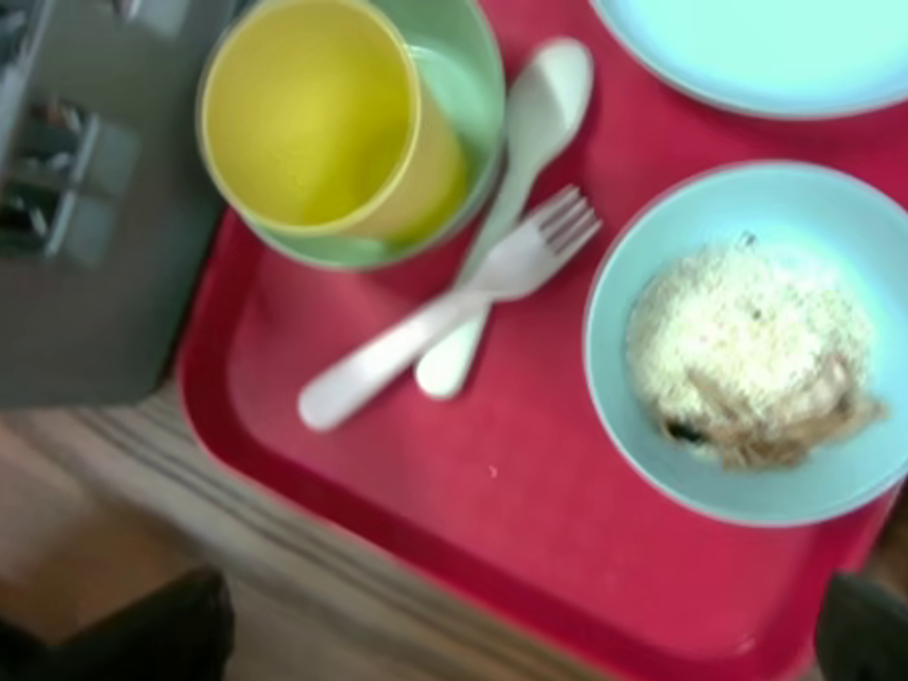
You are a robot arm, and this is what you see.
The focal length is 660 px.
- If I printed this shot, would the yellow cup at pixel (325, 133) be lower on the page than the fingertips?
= no
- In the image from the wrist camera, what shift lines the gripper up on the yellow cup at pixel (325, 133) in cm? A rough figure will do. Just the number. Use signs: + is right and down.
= (-7, -5)
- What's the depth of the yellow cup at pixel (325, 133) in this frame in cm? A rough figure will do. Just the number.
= 24
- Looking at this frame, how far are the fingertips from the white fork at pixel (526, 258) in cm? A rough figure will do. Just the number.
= 19
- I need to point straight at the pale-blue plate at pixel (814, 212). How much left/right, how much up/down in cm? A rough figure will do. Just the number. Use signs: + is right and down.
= (10, -2)
